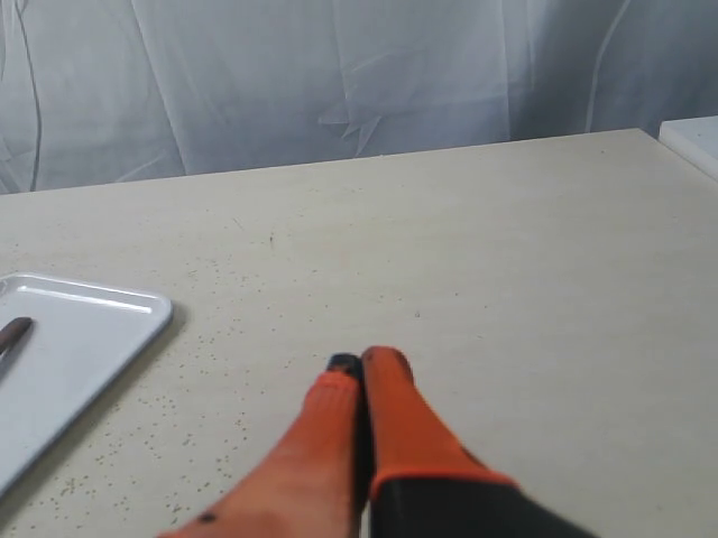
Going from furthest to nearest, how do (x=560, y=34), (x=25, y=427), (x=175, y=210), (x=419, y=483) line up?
(x=560, y=34), (x=175, y=210), (x=25, y=427), (x=419, y=483)

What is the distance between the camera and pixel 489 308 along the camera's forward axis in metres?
0.407

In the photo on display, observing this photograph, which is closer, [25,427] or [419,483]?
[419,483]

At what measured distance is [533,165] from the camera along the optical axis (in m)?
0.598

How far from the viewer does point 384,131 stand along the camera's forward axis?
726mm

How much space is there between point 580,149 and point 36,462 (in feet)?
1.890

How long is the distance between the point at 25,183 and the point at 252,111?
1.064 feet

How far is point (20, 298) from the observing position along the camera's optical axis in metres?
0.449

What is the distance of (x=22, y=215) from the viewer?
23.34 inches

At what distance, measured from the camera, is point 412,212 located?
0.536 m

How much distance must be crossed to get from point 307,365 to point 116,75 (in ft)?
1.579

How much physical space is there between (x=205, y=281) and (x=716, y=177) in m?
0.492

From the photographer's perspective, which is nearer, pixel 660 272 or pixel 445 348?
pixel 445 348

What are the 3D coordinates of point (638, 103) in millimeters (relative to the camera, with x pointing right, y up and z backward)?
(364, 185, -722)

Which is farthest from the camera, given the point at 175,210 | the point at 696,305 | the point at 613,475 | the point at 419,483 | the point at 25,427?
the point at 175,210

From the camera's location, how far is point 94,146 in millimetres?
717

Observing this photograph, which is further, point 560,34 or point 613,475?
point 560,34

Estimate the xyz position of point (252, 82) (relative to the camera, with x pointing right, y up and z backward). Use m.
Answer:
(-0.128, 0.201, -0.678)

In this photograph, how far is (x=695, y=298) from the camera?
40.4cm

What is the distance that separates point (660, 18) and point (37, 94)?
0.749 metres

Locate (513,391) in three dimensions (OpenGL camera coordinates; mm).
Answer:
(96, -90, -344)

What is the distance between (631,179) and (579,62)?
0.691 feet

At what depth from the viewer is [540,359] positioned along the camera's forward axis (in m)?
0.364
